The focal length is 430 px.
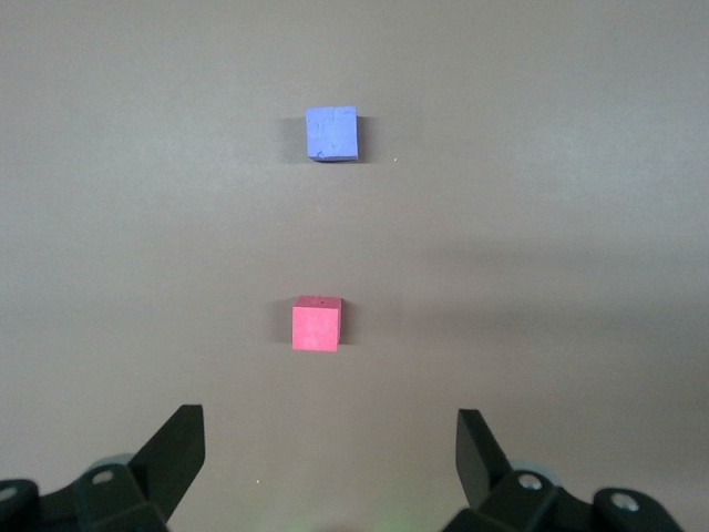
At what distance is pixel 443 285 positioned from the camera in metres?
0.613

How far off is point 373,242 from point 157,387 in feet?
1.295

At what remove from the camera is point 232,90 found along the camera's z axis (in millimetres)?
574

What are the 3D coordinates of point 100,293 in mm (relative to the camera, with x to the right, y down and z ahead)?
(-378, 33, 625)

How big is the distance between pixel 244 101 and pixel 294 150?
0.092 meters

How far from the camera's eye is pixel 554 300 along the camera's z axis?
614 millimetres

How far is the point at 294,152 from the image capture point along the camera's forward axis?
586 millimetres

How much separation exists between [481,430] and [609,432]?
65.0cm

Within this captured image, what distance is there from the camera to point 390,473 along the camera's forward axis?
666 mm

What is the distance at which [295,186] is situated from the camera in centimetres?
59.4

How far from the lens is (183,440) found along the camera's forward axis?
0.135 meters

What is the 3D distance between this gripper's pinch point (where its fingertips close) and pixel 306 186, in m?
0.469

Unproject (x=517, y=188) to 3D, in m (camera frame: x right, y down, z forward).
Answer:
(0.220, -0.112, 0.589)

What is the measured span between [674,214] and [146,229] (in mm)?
739

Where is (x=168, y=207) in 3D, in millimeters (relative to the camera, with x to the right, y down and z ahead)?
(-266, -89, 602)

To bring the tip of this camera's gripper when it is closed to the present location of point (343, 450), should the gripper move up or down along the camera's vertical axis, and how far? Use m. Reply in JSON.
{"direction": "down", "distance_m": 0.215}

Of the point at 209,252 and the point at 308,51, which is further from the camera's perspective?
the point at 209,252

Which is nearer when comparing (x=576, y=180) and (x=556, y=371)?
(x=576, y=180)

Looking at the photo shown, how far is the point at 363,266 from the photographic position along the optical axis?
0.611m

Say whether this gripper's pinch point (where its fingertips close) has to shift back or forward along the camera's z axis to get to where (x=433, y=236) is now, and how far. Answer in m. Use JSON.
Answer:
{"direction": "forward", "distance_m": 0.438}

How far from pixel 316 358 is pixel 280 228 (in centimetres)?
19.7

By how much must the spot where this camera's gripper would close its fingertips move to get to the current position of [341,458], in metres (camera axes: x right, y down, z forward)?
(-0.015, 0.228, 0.499)

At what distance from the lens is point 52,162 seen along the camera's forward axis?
1.948ft

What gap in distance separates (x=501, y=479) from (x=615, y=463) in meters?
0.694
